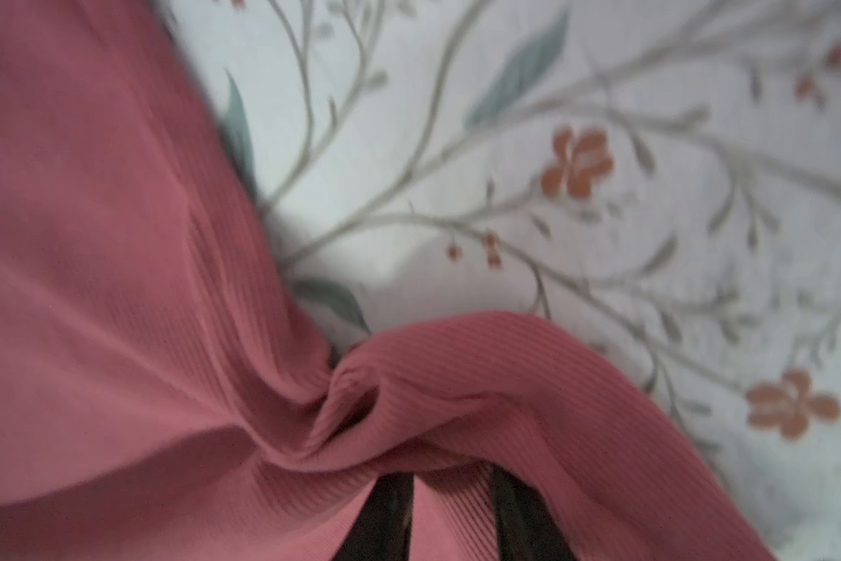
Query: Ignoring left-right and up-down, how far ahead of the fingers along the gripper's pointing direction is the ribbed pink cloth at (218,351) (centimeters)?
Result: About 1.2 centimeters along the axis.
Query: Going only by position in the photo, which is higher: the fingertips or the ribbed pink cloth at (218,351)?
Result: The ribbed pink cloth at (218,351) is higher in the photo.
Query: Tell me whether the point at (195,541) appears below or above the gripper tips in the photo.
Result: The point at (195,541) appears below the gripper tips in the photo.
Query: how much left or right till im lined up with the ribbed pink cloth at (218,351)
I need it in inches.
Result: 2.6 inches to the left to line up with the ribbed pink cloth at (218,351).
